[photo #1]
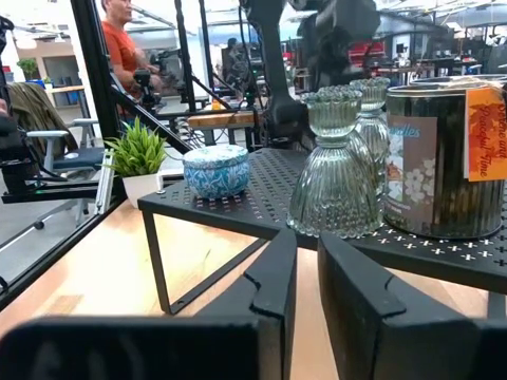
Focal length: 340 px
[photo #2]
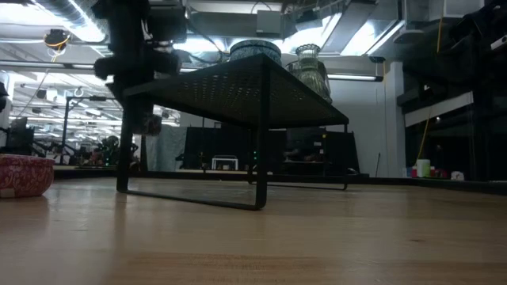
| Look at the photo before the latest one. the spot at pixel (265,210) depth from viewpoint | 11 inches |
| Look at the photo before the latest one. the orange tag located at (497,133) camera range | 7 inches |
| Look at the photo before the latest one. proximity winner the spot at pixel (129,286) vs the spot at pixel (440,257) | the spot at pixel (440,257) |
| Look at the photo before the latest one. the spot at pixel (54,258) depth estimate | 21 inches |
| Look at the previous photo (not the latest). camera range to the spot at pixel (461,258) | 7 inches |
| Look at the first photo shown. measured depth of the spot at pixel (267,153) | 18 inches |
